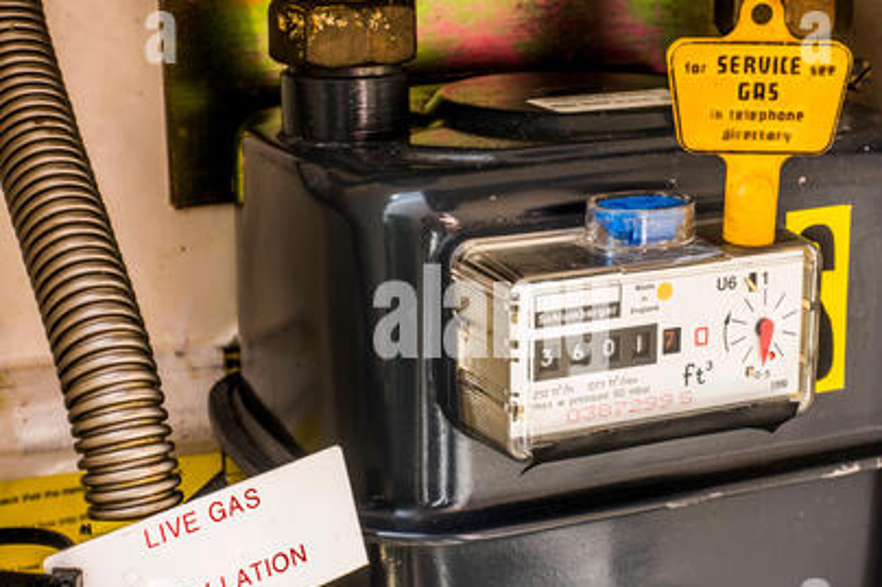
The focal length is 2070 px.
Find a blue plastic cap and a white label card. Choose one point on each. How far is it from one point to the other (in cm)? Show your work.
Blue plastic cap: at (640, 219), depth: about 59.6 cm
White label card: at (215, 559), depth: about 63.4 cm
Gap in the image plane: about 16.3 cm
Depth gap = 63.4 - 59.6 = 3.8 cm
Distance = sqrt(gap in the image plane^2 + depth gap^2) = sqrt(16.3^2 + 3.8^2) = 16.7 cm
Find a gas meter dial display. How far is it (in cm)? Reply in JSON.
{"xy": [629, 334], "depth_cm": 60.3}
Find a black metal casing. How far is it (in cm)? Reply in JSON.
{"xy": [573, 507], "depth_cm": 62.9}
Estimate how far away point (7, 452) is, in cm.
71.0
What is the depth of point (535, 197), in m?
0.618
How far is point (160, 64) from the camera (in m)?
0.700
